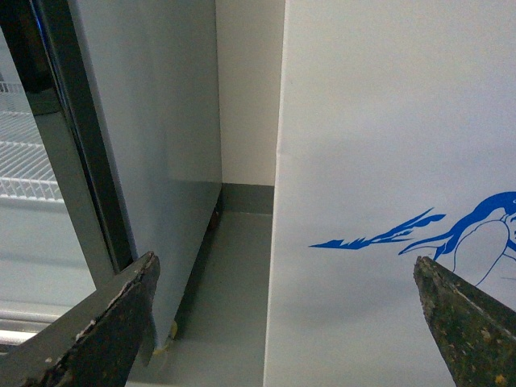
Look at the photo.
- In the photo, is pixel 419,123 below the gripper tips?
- No.
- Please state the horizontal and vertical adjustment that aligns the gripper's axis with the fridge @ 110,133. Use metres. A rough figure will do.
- Left: 0.16m, then down: 0.04m.
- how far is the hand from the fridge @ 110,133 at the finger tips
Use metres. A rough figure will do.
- About 0.29m.
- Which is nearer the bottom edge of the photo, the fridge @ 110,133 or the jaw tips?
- The jaw tips.
